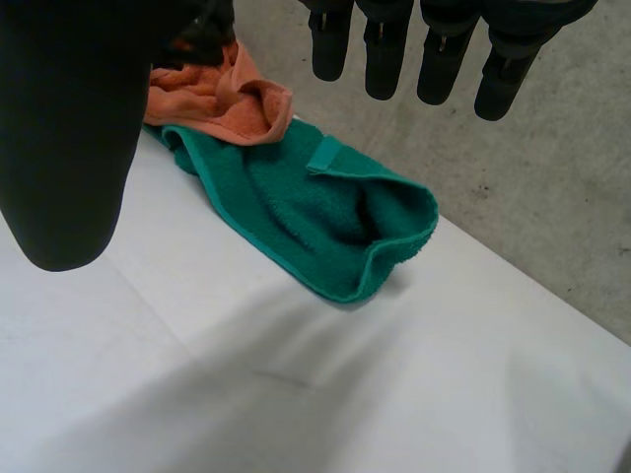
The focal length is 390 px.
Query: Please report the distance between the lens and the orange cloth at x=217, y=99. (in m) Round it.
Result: ~0.47 metres
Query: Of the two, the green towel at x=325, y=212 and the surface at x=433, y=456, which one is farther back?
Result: The green towel at x=325, y=212
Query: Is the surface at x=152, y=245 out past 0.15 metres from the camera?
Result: Yes
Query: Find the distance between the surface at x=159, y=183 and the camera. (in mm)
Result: ~336 millimetres
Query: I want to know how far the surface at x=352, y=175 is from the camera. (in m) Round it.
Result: ~0.34 metres
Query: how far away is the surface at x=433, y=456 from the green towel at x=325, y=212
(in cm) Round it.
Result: ~21 centimetres
